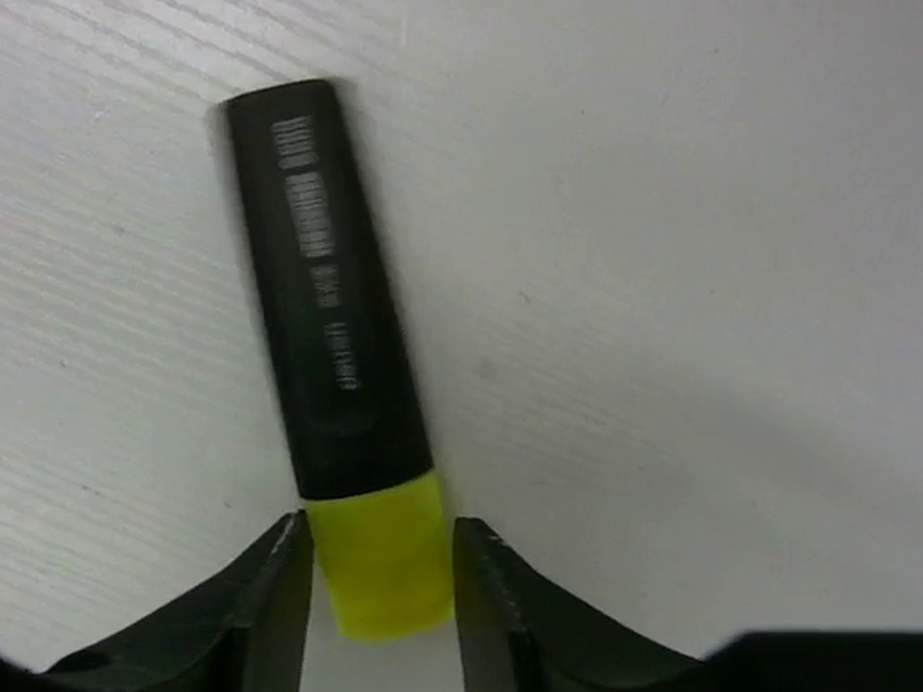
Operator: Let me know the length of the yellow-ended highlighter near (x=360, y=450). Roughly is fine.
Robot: Roughly 11cm.
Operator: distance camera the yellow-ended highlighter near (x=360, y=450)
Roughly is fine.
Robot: I'd say 13cm.
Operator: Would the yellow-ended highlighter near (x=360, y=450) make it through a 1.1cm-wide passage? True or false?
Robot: False.
